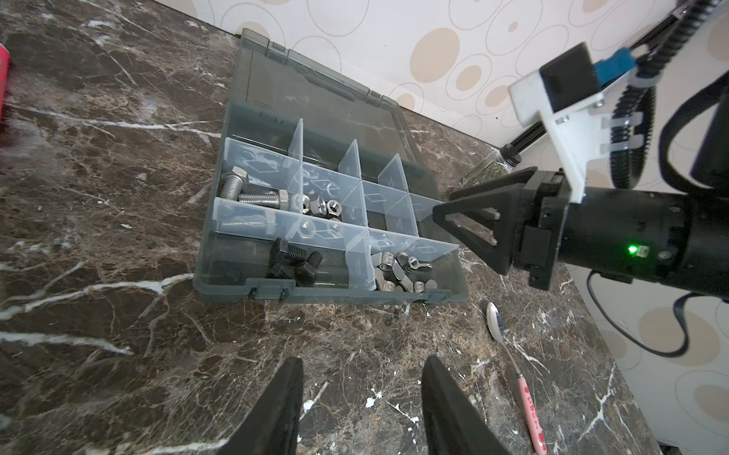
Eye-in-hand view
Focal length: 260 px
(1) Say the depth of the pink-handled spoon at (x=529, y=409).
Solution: about 34 cm
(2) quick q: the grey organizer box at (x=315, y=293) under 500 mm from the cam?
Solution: yep
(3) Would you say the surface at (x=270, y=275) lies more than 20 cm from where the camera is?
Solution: yep
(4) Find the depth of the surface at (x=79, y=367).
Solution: about 17 cm
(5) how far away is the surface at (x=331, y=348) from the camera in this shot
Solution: about 26 cm
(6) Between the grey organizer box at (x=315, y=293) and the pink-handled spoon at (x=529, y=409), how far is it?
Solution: about 33 cm
